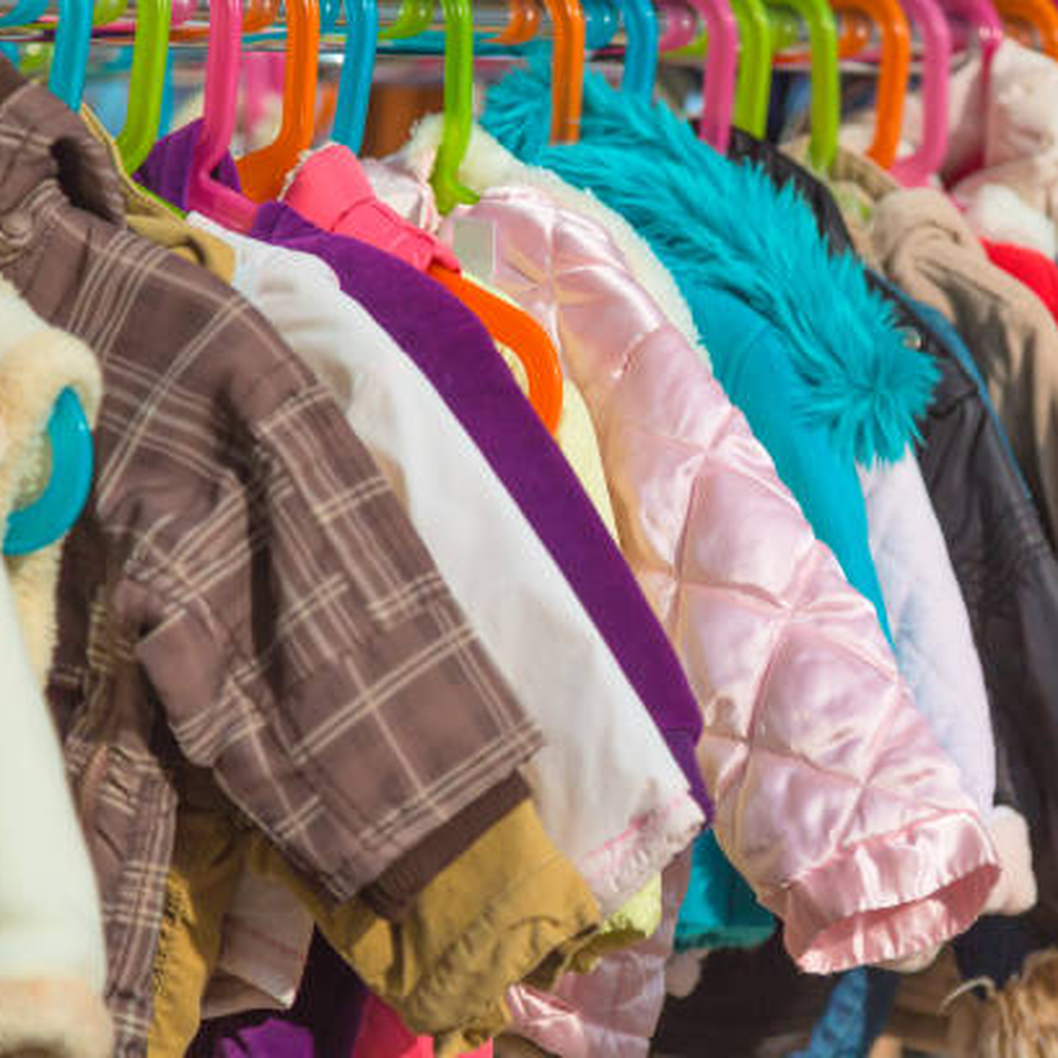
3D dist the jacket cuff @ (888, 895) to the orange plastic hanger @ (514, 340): 28 centimeters
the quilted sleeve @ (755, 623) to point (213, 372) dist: 29 centimeters
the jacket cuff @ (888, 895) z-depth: 147 centimeters
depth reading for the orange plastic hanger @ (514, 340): 151 centimeters
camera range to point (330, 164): 155 centimeters
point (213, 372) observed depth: 133 centimeters
